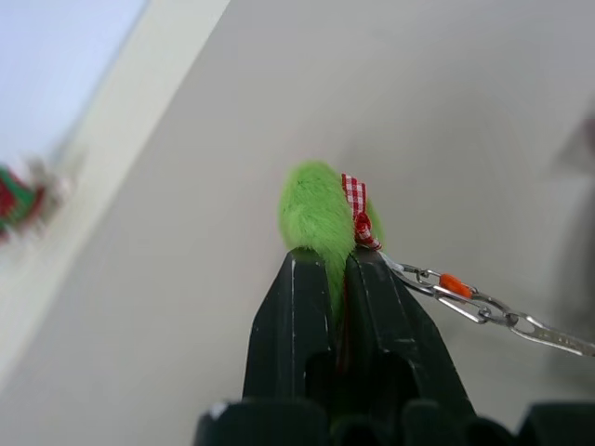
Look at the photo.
Input: How far does pixel (22,261) lie from the point of view of this shot, in cm? Digits only.
Output: 36.2
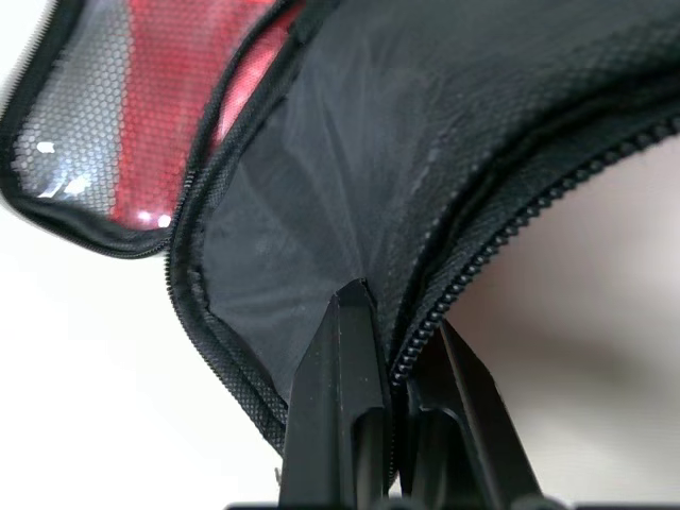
Input: How far does pixel (425,392) lie from the point of view of this shot, in cm? Digits only.
Output: 6.2
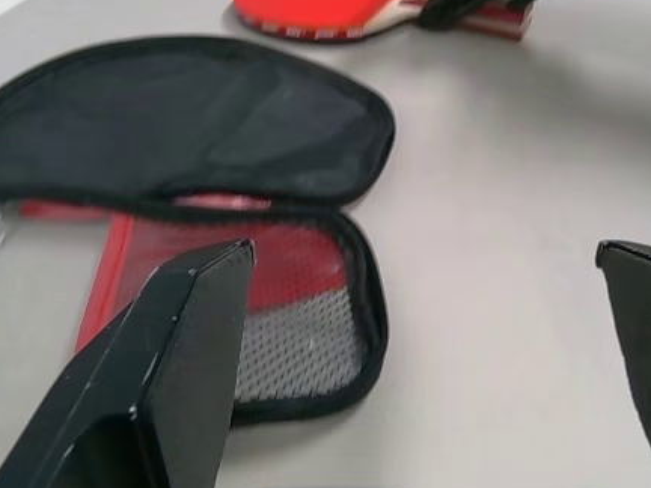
Input: How far does pixel (489,23) lie from the point of view of this shot, in cm? Digits only.
Output: 42.7
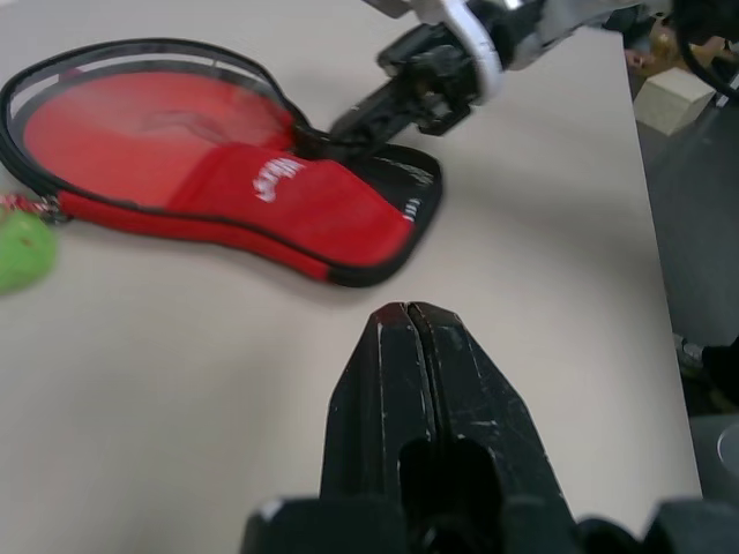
Input: How far does pixel (314,170) lie from the point of view of this shot, in cm? Digits only.
Output: 25.3
